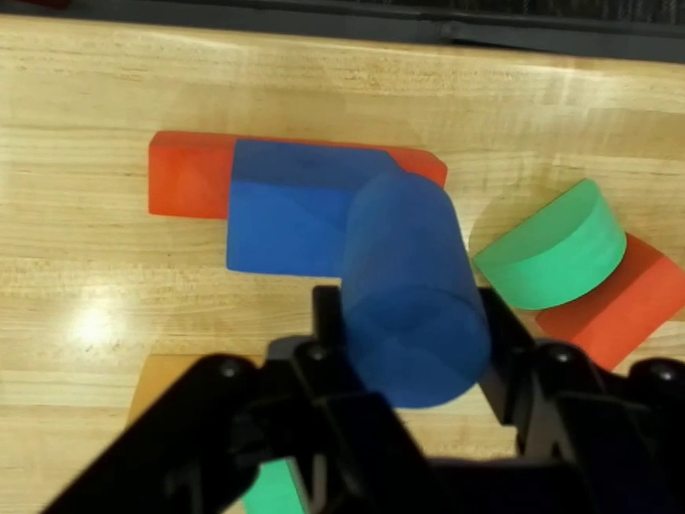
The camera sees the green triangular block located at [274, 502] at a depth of 361 millimeters.
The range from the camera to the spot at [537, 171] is 340 millimeters.
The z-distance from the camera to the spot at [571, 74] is 321 millimeters.
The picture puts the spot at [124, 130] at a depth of 303 millimeters.
